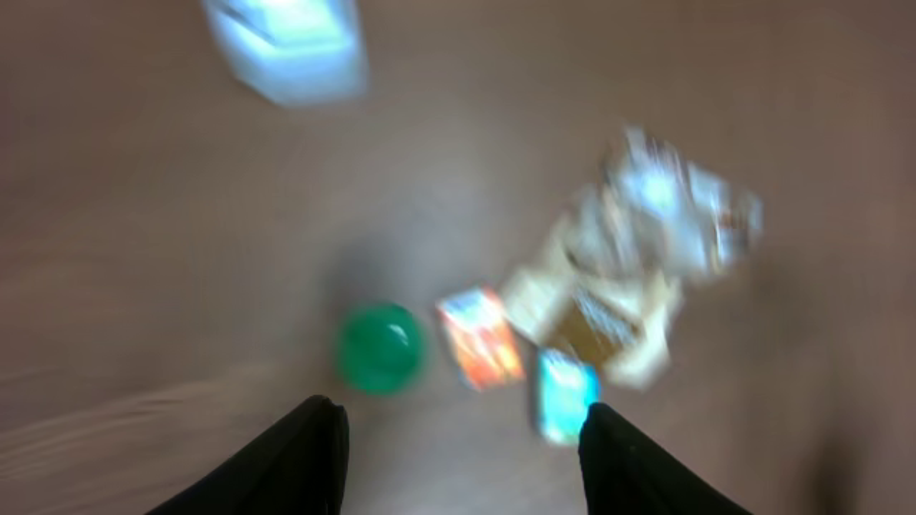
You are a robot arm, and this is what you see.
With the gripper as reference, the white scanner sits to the left.
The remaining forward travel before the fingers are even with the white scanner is 33 cm.
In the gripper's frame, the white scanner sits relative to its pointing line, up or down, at 7 cm up.
